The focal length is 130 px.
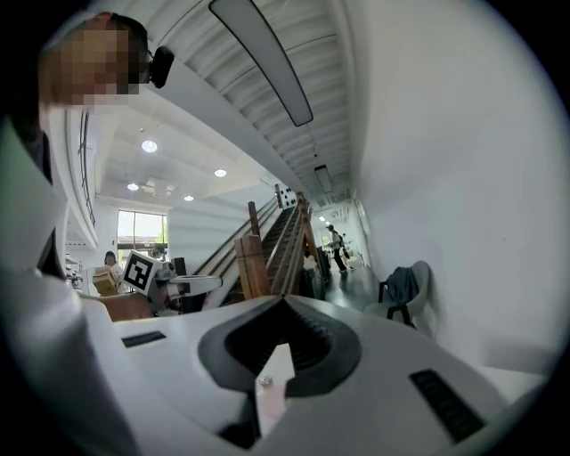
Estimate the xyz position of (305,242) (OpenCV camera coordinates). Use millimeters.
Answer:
(418, 316, 2895)

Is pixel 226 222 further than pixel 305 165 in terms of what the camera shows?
Yes

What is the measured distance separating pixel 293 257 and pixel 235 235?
1609 mm

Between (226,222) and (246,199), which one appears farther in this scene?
(246,199)

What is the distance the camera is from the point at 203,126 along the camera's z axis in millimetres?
3396

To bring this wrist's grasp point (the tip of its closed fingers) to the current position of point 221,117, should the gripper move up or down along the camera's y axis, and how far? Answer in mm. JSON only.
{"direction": "up", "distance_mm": 1146}

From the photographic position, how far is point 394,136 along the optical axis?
0.683m

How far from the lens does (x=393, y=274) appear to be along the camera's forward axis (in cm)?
96.6

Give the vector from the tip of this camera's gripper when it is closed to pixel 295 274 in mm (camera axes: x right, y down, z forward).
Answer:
(131, 636, 1812)

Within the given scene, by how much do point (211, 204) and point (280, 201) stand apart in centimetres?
357.1

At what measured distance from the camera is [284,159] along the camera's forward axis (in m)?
2.205

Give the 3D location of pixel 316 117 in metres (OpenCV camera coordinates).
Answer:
(0.380, -1.422, 1.403)

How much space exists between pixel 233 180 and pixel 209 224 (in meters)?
4.529

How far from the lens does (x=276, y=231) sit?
159.15 inches

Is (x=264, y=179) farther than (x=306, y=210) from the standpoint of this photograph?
Yes

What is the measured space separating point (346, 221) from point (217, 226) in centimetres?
425.1

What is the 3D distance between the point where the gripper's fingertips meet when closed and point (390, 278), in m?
1.344

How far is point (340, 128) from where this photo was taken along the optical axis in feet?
5.396

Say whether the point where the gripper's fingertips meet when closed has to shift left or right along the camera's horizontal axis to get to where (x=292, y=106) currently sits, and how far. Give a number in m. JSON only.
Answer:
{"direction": "right", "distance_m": 0.056}

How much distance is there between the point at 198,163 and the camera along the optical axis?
486.3 cm

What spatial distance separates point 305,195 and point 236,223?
6.411ft

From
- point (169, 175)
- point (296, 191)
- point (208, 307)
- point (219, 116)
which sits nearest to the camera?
point (219, 116)

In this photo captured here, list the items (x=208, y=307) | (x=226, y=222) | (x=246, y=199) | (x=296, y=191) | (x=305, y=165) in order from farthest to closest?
(x=246, y=199) → (x=296, y=191) → (x=226, y=222) → (x=305, y=165) → (x=208, y=307)

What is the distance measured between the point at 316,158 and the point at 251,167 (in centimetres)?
468.6

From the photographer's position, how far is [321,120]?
147.1 cm

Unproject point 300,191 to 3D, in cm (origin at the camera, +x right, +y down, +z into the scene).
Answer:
(34.0, -92.2, 323.4)

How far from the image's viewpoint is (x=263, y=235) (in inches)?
153.85
